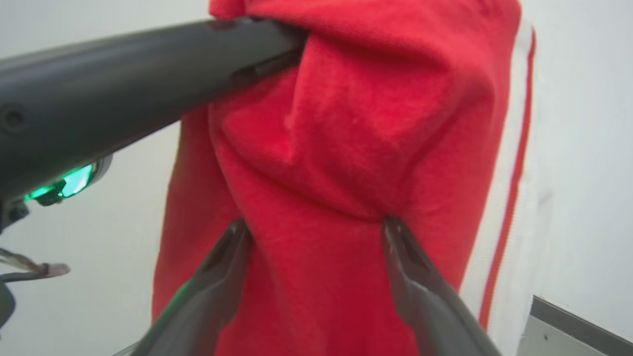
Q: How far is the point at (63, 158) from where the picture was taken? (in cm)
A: The camera's distance to the point at (63, 158) comes out to 6.9 centimetres.
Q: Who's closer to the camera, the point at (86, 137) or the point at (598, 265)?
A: In the depth comparison of the point at (86, 137) and the point at (598, 265), the closer one is the point at (86, 137).
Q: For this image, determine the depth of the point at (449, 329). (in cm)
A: The z-distance from the camera to the point at (449, 329) is 6.5 centimetres.
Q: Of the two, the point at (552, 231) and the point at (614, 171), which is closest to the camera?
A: Of the point at (552, 231) and the point at (614, 171), the camera is closer to the point at (614, 171).
